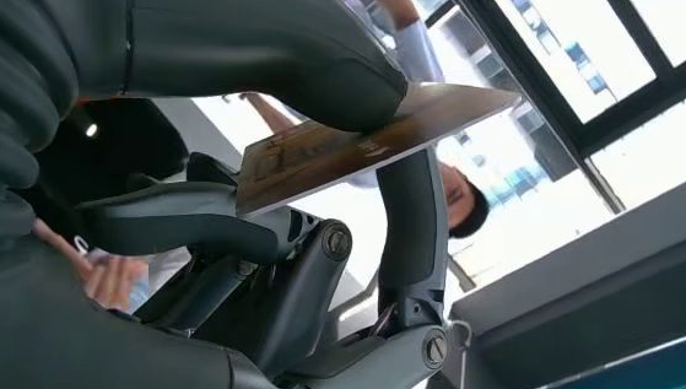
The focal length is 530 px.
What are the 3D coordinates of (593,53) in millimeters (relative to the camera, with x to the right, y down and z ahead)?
(1508, -850, 3119)

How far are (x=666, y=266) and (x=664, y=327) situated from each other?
1.570 feet

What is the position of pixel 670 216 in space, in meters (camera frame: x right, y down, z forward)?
(2.046, 0.132, 3.109)

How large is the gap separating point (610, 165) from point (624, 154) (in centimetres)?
11.0

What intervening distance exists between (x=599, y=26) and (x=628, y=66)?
29.9cm

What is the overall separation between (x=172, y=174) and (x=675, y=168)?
3027mm

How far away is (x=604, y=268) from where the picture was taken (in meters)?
3.441

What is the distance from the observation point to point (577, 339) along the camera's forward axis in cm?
359.3

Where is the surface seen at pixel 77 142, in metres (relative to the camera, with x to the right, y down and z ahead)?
(-0.853, -0.162, 1.816)

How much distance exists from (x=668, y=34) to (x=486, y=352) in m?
2.500

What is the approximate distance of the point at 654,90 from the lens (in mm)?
3029

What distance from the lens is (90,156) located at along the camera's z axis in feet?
5.968

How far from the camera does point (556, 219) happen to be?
367.8 cm

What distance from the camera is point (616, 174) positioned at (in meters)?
3.396

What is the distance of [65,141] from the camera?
181.1cm

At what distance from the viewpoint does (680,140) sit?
10.306 feet

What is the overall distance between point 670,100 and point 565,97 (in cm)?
60.6

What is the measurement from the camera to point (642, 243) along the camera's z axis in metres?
3.252
